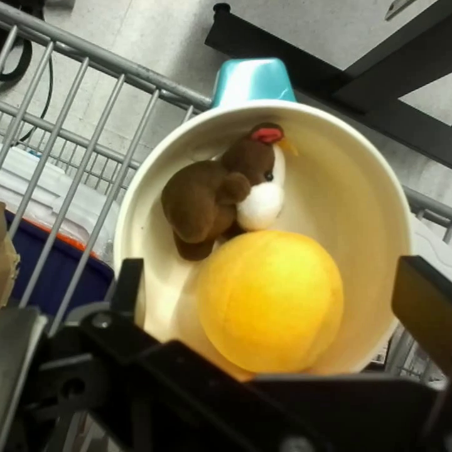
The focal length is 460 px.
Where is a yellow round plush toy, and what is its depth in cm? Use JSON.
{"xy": [272, 308], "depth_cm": 18.4}
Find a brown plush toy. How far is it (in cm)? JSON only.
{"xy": [195, 200], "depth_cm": 19.8}
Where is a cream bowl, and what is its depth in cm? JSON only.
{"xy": [352, 182], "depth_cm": 20.4}
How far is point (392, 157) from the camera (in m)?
0.99
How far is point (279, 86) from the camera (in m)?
0.19
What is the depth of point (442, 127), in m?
0.91
